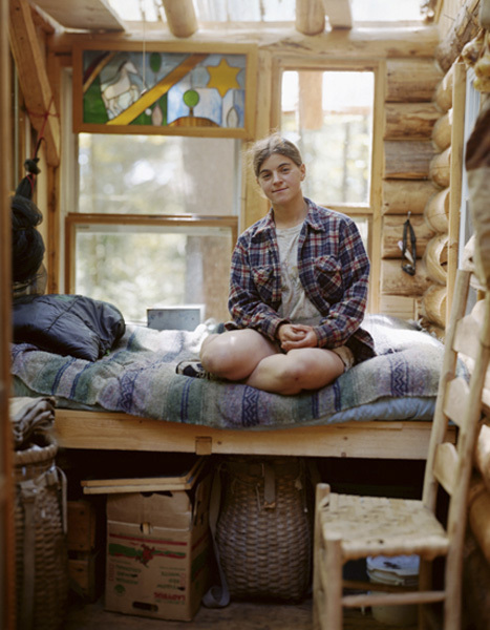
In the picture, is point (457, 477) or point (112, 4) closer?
point (457, 477)

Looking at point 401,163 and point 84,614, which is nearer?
point 84,614

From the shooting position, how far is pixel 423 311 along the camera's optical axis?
13.6ft

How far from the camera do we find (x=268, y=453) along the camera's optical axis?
2512 mm

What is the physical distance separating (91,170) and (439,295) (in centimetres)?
254

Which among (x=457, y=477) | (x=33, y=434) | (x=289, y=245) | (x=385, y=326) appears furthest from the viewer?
(x=385, y=326)

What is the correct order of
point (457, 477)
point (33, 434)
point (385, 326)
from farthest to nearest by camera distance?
point (385, 326) > point (33, 434) > point (457, 477)

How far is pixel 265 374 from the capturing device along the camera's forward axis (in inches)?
96.7

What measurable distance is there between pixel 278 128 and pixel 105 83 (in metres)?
1.20

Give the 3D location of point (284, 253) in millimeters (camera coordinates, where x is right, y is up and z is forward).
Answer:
(176, 271, 2754)

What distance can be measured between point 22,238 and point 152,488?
147cm

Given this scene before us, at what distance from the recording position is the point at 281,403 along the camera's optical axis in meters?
2.42

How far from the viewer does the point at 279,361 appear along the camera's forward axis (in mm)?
2422

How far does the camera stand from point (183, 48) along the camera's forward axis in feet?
13.6

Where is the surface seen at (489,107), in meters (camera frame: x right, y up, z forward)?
(0.62, 0.53, 1.58)

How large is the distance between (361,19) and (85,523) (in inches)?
144

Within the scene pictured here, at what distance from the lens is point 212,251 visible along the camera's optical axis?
14.5 ft

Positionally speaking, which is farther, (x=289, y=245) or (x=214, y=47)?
(x=214, y=47)

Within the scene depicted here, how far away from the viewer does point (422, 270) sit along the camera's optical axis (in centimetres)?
421

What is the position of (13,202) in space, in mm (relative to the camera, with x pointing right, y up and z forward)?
(-1184, 576, 3189)

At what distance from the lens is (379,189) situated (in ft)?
14.0

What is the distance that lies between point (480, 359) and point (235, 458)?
48.2 inches

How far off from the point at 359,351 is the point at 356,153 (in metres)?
2.14
